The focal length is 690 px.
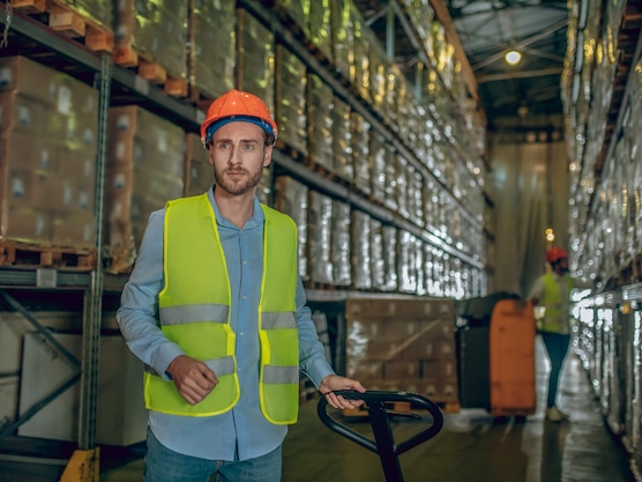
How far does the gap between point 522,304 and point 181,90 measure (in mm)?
3835

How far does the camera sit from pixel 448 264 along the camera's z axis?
53.4 ft

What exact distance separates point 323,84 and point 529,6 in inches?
440

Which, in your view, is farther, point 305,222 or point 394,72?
point 394,72

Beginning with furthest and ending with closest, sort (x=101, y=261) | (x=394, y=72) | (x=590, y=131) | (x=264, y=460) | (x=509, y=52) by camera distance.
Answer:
(x=509, y=52), (x=394, y=72), (x=590, y=131), (x=101, y=261), (x=264, y=460)

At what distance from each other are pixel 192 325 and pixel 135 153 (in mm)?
2941

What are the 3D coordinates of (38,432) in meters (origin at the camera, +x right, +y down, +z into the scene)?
(-2.08, 1.42, 5.07)

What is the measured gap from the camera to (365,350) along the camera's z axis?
663 cm

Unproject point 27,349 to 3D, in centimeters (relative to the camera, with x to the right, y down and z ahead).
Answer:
(-220, 81, 514)

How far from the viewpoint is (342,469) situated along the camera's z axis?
461 centimetres

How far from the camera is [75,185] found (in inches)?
158

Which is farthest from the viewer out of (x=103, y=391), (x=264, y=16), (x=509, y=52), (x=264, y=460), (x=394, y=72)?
(x=509, y=52)

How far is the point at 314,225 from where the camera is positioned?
23.8 ft

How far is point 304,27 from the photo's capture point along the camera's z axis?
7.12 metres

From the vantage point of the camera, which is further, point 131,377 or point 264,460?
point 131,377

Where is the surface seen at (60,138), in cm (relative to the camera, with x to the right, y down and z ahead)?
(-148, -58, 390)

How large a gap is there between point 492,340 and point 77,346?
380 cm

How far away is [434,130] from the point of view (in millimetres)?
13453

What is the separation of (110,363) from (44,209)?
1495 millimetres

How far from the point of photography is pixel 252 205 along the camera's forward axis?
2052 millimetres

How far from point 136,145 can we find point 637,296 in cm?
322

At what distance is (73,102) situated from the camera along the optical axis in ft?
13.1

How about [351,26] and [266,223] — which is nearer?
[266,223]
